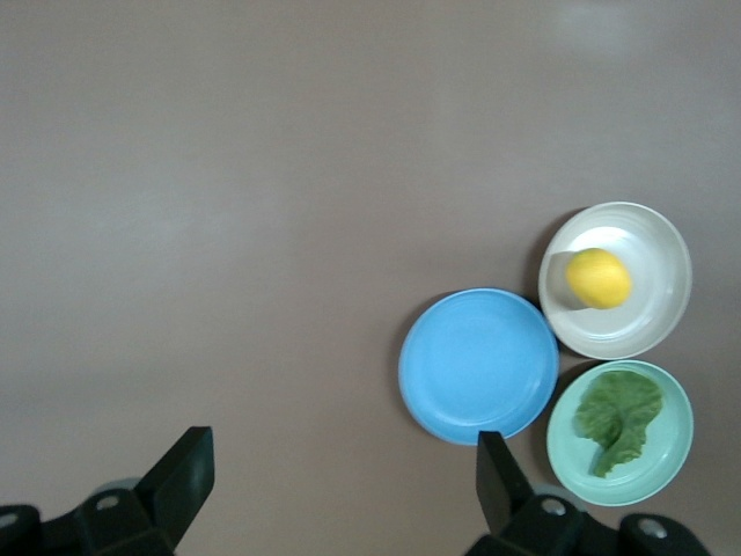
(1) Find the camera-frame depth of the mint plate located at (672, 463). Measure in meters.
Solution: 0.580
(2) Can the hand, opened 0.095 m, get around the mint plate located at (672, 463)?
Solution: No.
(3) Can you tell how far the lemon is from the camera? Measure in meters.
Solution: 0.504
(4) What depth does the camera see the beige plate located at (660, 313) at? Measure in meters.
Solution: 0.560
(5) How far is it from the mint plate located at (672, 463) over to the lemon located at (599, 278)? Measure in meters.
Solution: 0.286
